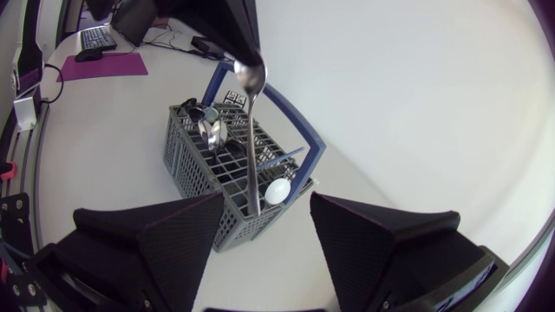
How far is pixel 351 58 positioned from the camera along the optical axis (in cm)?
65.9

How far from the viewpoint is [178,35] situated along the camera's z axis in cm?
112.4

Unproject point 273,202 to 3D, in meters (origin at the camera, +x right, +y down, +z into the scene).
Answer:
(0.005, 0.066, 0.224)

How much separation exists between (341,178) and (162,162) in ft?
1.676

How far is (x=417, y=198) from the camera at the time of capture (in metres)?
0.564

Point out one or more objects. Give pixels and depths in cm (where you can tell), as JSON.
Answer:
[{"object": "basket", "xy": [195, 173], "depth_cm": 25.4}, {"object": "spoon", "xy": [252, 138]}, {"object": "white-tipped utensil", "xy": [277, 191], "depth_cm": 21.9}]

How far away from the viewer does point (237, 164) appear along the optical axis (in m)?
0.252

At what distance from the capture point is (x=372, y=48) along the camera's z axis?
0.598m

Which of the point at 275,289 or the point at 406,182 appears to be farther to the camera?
the point at 406,182

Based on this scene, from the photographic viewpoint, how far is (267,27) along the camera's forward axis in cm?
87.9

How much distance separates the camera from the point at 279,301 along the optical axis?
0.232 meters

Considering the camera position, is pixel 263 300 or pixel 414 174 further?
pixel 414 174

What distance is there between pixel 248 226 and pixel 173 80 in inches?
22.96

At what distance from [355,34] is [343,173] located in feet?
1.755

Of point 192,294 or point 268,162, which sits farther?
point 268,162

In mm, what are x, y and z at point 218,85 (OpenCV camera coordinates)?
(-84, -101, 311)

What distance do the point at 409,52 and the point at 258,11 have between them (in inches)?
31.00

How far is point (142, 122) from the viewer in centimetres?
38.6
